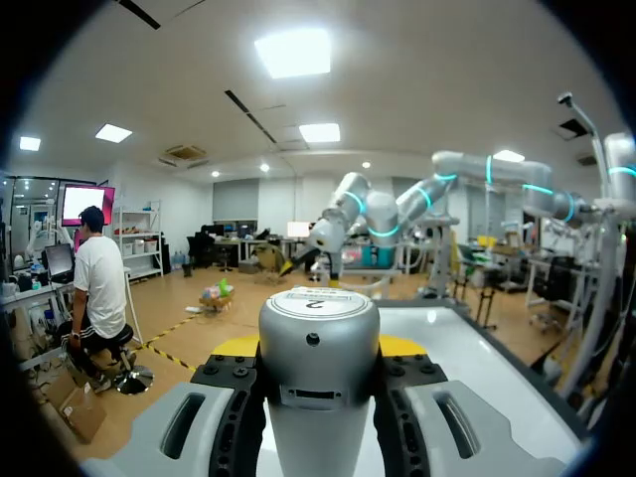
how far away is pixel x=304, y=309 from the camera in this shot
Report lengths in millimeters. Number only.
75
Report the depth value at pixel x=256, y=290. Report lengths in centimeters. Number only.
340
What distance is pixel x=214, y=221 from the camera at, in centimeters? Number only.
539
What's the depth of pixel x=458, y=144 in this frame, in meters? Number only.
2.81
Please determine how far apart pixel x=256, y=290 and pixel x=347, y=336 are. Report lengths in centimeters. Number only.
359
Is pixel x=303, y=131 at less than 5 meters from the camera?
Yes
